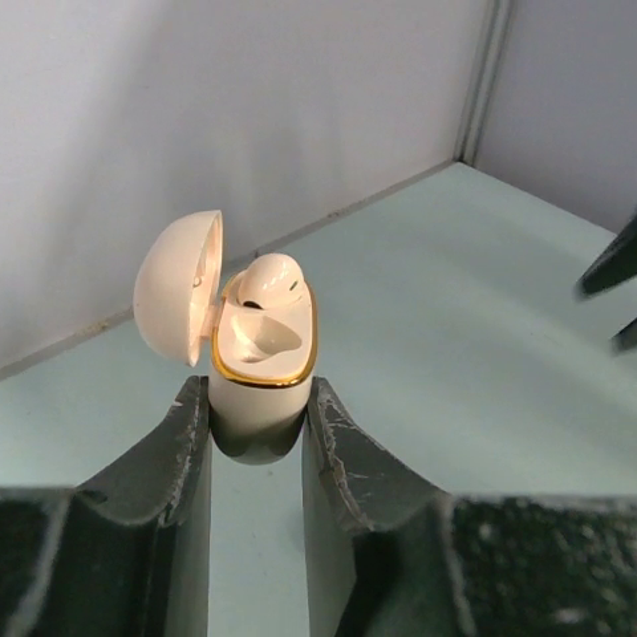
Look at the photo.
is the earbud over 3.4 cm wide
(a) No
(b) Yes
a
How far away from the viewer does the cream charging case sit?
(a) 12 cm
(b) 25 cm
a
